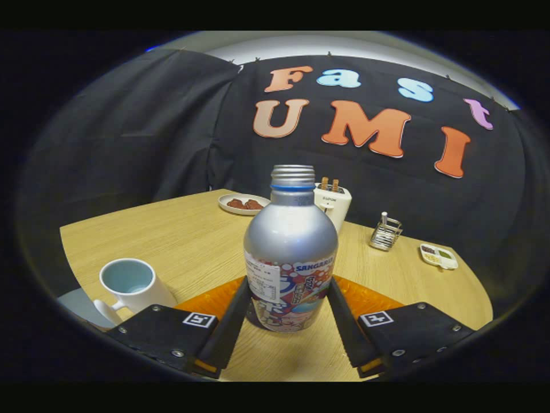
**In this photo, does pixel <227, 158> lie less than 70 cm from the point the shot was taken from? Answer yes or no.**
No.

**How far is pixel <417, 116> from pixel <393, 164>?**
34.1 cm.

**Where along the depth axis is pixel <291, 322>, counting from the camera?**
12.3 cm.

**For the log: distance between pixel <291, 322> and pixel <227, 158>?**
118.5 cm.

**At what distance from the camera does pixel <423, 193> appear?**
64.5 cm.

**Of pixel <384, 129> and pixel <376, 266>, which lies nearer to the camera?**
Pixel <376, 266>.

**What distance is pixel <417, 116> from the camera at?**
57.1 cm.

